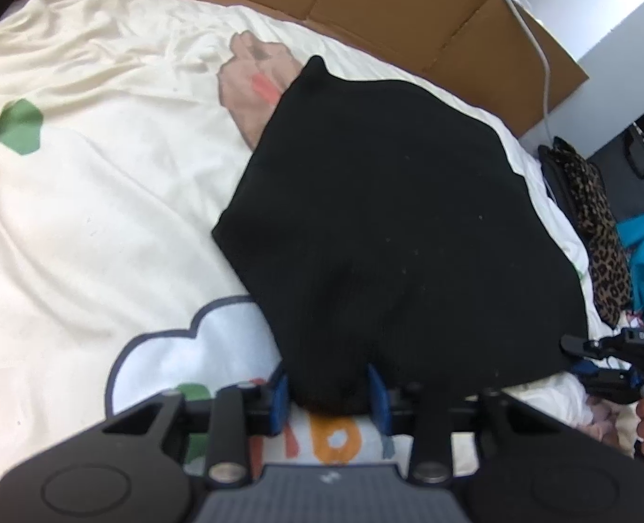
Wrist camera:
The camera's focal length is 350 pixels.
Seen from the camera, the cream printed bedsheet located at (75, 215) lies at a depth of 5.4 inches.
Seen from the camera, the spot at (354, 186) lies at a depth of 8.1 inches.
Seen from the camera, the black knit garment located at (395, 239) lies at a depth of 7.7 inches.
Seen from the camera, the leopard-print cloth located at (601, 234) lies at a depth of 15.7 inches.
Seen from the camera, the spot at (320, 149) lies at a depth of 8.5 inches.
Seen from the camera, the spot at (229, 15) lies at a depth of 11.6 inches.
